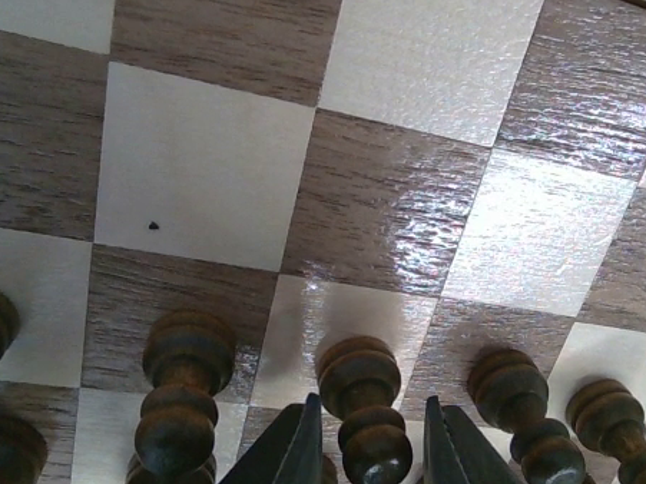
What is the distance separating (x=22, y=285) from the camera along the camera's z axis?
96mm

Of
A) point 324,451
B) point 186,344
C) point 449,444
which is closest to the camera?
point 449,444

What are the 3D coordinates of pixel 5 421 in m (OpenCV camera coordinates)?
(-0.057, 0.032, 0.106)

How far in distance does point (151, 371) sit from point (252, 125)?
4.4cm

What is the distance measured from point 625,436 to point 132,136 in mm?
107

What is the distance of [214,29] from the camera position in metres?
0.082

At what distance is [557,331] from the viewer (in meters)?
0.111

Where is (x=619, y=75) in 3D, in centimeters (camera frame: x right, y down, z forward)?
(5.0, -2.8, 9.0)

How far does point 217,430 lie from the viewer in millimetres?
113

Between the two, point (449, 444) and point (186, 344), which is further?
point (186, 344)

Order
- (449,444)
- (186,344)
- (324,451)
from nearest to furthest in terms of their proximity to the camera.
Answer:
(449,444)
(186,344)
(324,451)

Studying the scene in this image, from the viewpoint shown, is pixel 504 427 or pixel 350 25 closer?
pixel 350 25

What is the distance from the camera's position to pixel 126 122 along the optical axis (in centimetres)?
8.7

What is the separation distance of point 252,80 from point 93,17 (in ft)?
0.075

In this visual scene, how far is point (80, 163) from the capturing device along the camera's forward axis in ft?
0.291

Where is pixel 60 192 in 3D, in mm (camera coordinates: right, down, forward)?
(-40, -8, 90)

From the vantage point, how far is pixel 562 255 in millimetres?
104

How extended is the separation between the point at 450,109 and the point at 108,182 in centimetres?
5.5

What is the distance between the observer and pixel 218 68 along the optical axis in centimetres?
8.4

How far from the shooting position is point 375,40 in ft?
0.278

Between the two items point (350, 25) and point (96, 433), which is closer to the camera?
point (350, 25)

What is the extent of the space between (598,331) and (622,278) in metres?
0.013

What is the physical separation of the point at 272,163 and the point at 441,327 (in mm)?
46
